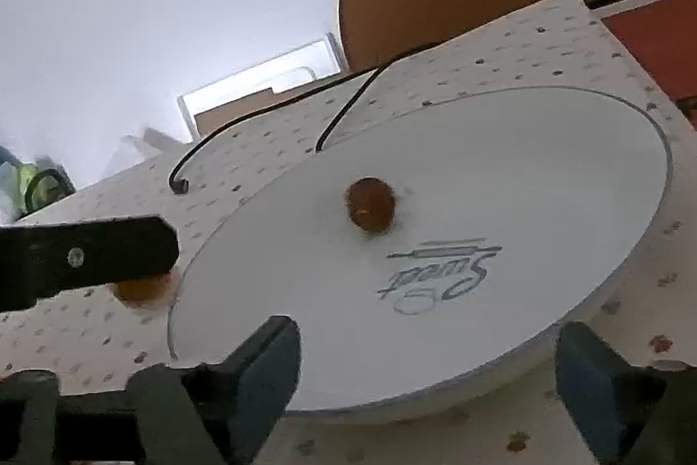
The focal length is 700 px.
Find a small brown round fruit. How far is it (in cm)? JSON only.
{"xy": [369, 203], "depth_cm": 31.9}
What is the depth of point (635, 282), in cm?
23.7
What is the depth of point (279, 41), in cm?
177.6
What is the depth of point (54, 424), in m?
0.07
